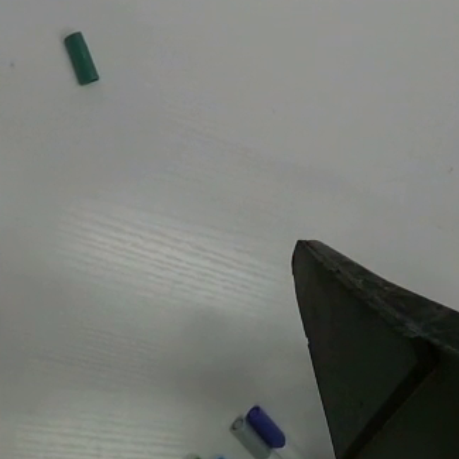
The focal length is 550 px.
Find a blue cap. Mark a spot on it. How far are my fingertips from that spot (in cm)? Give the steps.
Where the fingertips would meet: at (141, 250), depth: about 14.9 cm
Blue cap: at (261, 422), depth: about 36.7 cm
Ahead = object depth - fingertip depth = 36.7 - 14.9 = 21.8 cm
Right of the fingertips: about 7.1 cm
Down from the fingertips: about 13.9 cm
Total distance = sqrt(ahead^2 + right^2 + down^2) = sqrt(21.8^2 + 7.1^2 + 13.9^2) = 26.8 cm
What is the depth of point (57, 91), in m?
0.332
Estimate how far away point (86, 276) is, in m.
0.331
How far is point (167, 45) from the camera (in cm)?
36.4
